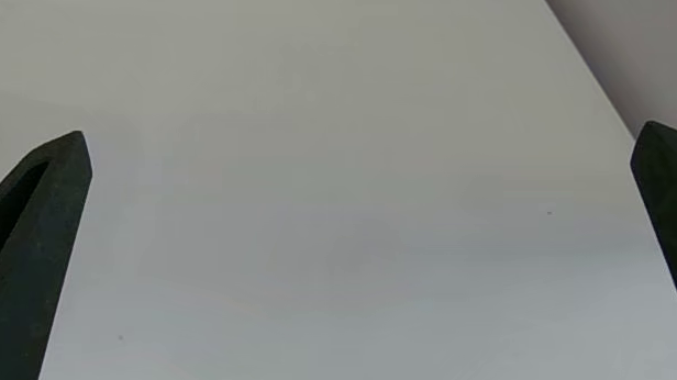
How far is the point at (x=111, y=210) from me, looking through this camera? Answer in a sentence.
Its depth is about 386mm.

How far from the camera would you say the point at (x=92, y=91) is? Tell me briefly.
About 469mm from the camera.

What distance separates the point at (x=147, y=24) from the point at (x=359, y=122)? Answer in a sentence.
The distance is about 195mm.

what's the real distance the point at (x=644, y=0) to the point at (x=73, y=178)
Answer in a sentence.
It comes to 545mm.

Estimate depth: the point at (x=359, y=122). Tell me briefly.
Somewhere near 484mm.

